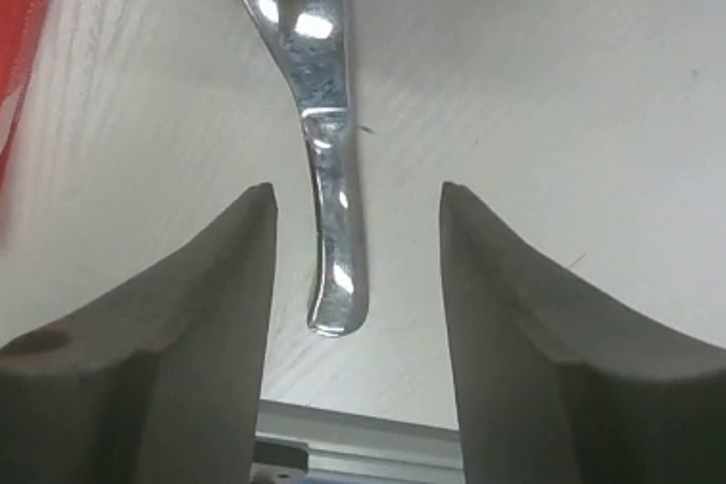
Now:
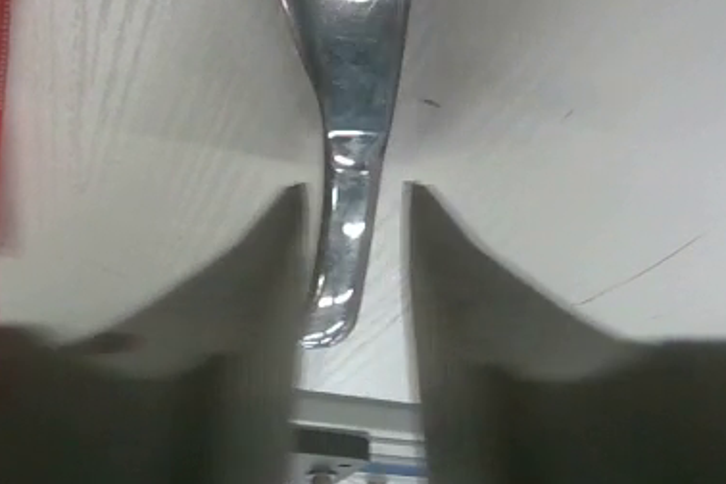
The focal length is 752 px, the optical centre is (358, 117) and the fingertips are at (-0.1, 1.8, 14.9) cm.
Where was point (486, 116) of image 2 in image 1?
[410, 143]
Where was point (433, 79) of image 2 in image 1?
[368, 108]
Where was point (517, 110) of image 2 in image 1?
[437, 138]
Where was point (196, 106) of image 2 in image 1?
[184, 115]
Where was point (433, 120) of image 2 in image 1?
[369, 145]
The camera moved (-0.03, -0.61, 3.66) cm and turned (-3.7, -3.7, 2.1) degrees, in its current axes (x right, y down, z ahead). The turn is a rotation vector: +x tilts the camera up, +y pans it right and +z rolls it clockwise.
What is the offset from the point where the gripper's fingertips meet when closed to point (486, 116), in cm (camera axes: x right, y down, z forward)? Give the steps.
Match in image 1: (410, 143)
Lens distortion: small
Corrected for the turn = (410, 143) rotated by (3.7, 3.7, -2.1) degrees = (459, 92)
Parallax in x = 459 - 486 = -27 px
Pixels from centre = 459 - 358 = 101 px
Depth = (focal length · move right - pixels from centre · move ahead) / parallax = (752 · (-0.03) - 101 · 3.66) / (-27) = (-22.56 - 369.66) / (-27) = -392.22 / (-27) = 14.5 cm
Right of the camera = (x - centre x) · depth / focal length = (486 - 358) · 14.5 / 752 = 2.5 cm
Down from the camera = (y - centre y) · depth / focal length = (116 - 117) · 14.5 / 752 = 0.0 cm
Offset = (right, down, depth) - fingertips = (2.5, 0.0, 14.5) - (-0.1, 1.8, 14.9) = (2.6, -1.8, -0.4) cm
Would closing now pinch that exact spot? maybe
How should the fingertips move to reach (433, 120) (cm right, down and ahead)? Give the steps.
Match in image 1: (369, 145)
Lens distortion: small
Corrected for the turn = (369, 145) rotated by (3.7, 3.7, -2.1) degrees = (418, 95)
Parallax in y = 95 - 120 = -25 px
Pixels from centre = 95 - 117 = -22 px
Depth = (focal length · move down - pixels from centre · move ahead) / parallax = (752 · (-0.61) - (-22) · 3.66) / (-25) = (-458.72 - (-80.52)) / (-25) = -378.2 / (-25) = 15.1 cm
Right of the camera = (x - centre x) · depth / focal length = (433 - 358) · 15.1 / 752 = 1.5 cm
Down from the camera = (y - centre y) · depth / focal length = (120 - 117) · 15.1 / 752 = 0.1 cm
Offset = (right, down, depth) - fingertips = (1.5, 0.1, 15.1) - (-0.1, 1.8, 14.9) = (1.6, -1.7, 0.2) cm
Would closing now pinch that exact spot? maybe
